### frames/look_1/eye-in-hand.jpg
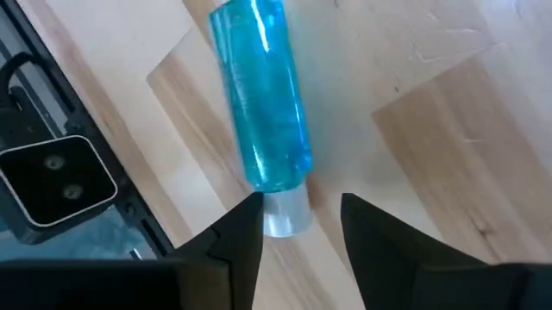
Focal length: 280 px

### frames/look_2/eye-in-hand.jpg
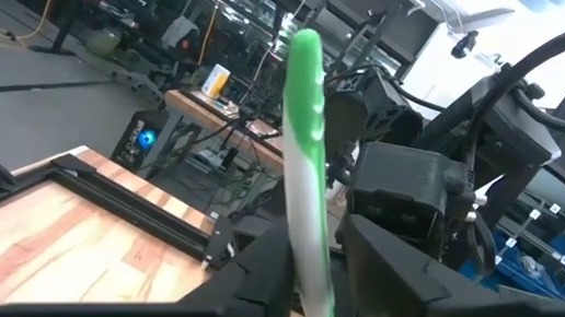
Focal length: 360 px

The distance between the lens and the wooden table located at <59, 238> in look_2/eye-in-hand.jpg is 20.4 inches.
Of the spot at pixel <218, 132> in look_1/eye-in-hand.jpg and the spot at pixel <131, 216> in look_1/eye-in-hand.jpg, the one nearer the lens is the spot at pixel <218, 132> in look_1/eye-in-hand.jpg.
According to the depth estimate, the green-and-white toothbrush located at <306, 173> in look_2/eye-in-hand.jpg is 3.2 inches from the camera.
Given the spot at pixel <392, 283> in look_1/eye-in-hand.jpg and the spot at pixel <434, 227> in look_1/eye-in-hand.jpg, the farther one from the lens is the spot at pixel <434, 227> in look_1/eye-in-hand.jpg.
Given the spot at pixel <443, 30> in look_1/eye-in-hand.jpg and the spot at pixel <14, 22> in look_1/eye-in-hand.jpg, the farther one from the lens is the spot at pixel <14, 22> in look_1/eye-in-hand.jpg.
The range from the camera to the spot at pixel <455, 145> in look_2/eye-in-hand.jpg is 8.6 inches.
